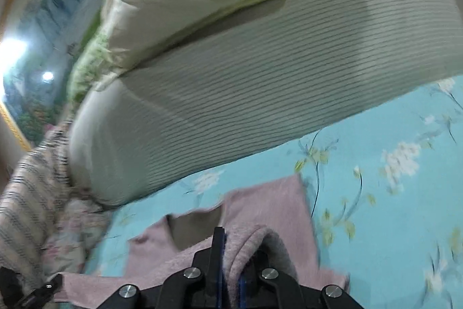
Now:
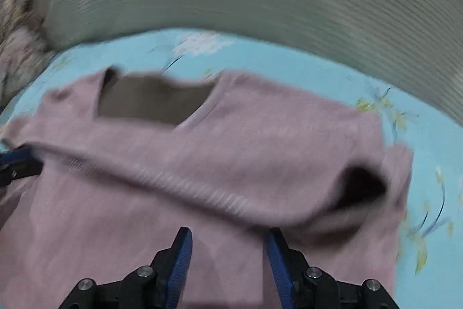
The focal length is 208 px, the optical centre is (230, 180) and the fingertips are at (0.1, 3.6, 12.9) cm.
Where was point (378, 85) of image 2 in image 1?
[307, 142]
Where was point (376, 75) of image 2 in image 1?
[306, 132]
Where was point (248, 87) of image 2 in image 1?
[239, 198]
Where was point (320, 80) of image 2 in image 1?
[273, 167]
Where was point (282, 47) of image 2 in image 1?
[250, 155]
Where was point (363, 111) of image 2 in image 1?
[297, 172]
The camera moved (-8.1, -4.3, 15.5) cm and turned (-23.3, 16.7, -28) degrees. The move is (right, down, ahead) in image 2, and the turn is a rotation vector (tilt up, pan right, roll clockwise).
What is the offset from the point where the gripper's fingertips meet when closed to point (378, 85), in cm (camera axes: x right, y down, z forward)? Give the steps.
Same point in image 1: (307, 142)
Lens distortion: too large to triangulate
Estimated depth ≈ 17.3 cm
Right of the camera ≈ 16.9 cm
Down from the camera ≈ -10.7 cm
Offset = (right, down, depth) − fingertips = (16.9, -10.7, 17.3) − (0.1, 3.6, 12.9) = (16.8, -14.3, 4.4) cm
Would the fingertips close on that exact spot? no
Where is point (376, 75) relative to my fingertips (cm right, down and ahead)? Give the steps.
Same point in image 1: (306, 132)
Lens distortion: too large to triangulate
Estimated depth ≈ 19.6 cm
Right of the camera ≈ 19.2 cm
Down from the camera ≈ -13.7 cm
Offset = (right, down, depth) − fingertips = (19.2, -13.7, 19.6) − (0.1, 3.6, 12.9) = (19.1, -17.3, 6.7) cm
Would the fingertips close on that exact spot? no
